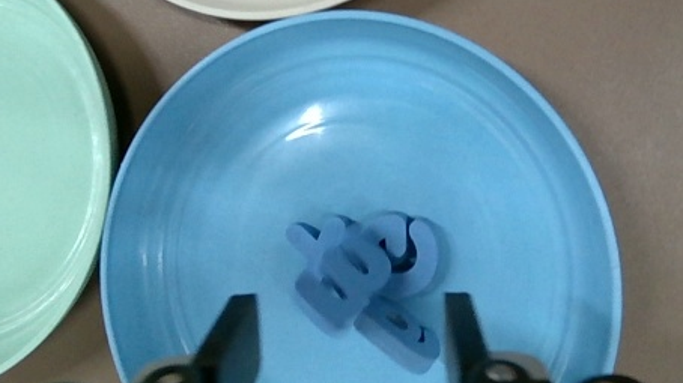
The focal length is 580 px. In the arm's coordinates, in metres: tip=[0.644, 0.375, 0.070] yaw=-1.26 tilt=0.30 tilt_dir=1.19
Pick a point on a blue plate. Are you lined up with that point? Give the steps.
Blue plate: at (352, 113)
Going straight down, the gripper lands at: (389, 279)
Error right in the picture ~ -0.019 m
Error up in the picture ~ 0.063 m
Picture right, in the arm's axes = (cos(yaw), sin(yaw)) = (cos(-1.26), sin(-1.26)) = (0.306, -0.952)
Picture up, in the arm's axes = (-sin(yaw), cos(yaw)) = (0.952, 0.306)
Move = error right * picture right + error up * picture up = -0.019 * (0.306, -0.952) + 0.063 * (0.952, 0.306) = (0.054, 0.037) m
Goal = tip + move = (0.644, 0.375) + (0.054, 0.037) = (0.698, 0.412) m
Length of the move = sqrt(0.054**2 + 0.037**2) = 0.065 m
Lined up (within 0.02 m)? 0.065 >= 0.02, so no
